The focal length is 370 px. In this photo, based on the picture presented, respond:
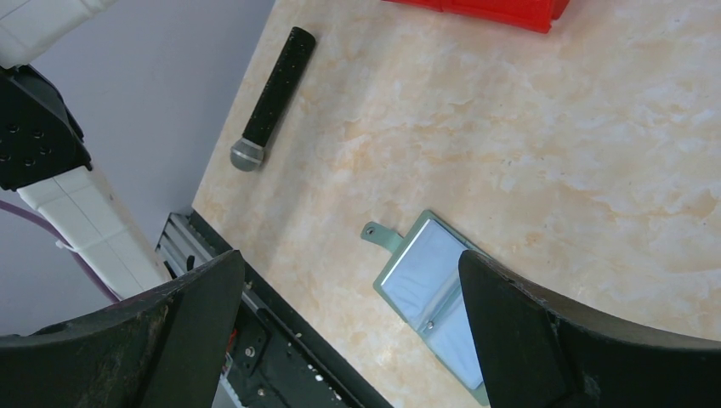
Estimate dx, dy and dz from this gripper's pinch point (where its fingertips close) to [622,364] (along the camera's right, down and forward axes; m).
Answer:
(0.046, 0.005, -0.091)

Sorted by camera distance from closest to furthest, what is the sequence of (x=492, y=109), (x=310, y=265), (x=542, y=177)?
(x=542, y=177)
(x=492, y=109)
(x=310, y=265)

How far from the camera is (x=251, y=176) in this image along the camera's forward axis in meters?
0.604

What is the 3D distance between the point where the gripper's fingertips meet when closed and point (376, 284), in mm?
265

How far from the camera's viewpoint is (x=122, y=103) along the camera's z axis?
2.031ft

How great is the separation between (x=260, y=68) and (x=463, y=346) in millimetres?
565

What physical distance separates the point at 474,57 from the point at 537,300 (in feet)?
1.177

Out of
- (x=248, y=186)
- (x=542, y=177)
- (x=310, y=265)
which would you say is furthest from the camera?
(x=248, y=186)

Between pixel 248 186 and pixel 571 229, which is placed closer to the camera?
pixel 571 229

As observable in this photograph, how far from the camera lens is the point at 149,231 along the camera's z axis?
74.1 cm

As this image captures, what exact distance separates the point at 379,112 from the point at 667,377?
16.97 inches

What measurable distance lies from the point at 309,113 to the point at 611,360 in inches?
20.56

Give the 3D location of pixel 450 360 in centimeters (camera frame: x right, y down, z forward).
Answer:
(8.1, 14.0, 33.1)

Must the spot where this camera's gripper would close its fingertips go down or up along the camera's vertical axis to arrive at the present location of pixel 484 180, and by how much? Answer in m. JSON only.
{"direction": "up", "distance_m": 0.046}

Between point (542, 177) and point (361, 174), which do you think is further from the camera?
point (361, 174)

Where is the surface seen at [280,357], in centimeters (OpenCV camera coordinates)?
(-10.4, 19.5, 47.3)

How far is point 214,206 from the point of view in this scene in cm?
65.5

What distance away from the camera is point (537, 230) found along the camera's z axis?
31.7 centimetres

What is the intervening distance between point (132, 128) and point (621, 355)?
0.754m

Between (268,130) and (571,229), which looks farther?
(268,130)

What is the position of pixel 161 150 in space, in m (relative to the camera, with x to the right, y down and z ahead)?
(-0.378, -0.107, 0.694)

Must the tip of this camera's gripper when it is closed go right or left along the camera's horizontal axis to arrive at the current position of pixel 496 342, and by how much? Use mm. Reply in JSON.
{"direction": "right", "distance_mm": 45}

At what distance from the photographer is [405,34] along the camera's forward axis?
0.457 metres

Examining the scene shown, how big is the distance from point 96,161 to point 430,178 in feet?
1.916

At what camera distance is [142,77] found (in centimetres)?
62.5

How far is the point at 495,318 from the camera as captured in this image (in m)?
0.111

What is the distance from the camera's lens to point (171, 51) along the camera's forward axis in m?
0.638
